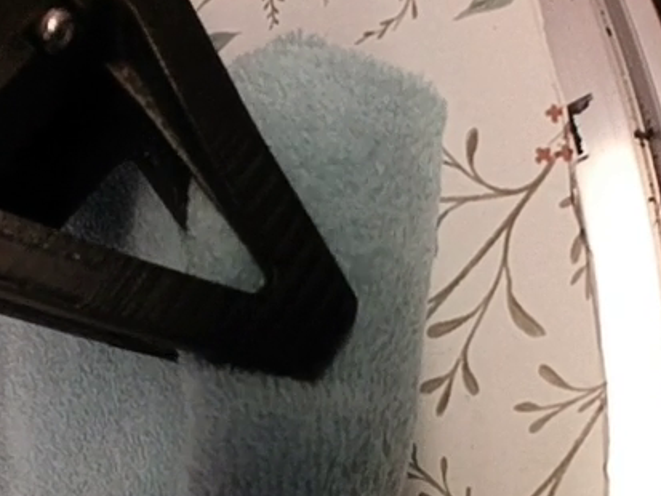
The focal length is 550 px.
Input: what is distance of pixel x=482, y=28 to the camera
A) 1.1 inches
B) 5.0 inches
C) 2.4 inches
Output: B) 5.0 inches
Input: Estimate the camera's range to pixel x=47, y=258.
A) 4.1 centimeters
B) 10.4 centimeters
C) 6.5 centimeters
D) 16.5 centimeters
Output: C) 6.5 centimeters
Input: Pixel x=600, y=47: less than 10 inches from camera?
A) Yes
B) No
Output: A) Yes
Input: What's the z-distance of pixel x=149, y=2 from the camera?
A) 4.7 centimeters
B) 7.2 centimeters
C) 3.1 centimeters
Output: B) 7.2 centimeters
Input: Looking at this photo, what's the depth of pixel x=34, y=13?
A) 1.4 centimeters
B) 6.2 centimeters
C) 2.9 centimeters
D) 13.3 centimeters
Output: B) 6.2 centimeters
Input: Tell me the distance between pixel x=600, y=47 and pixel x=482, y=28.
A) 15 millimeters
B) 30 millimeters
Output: B) 30 millimeters
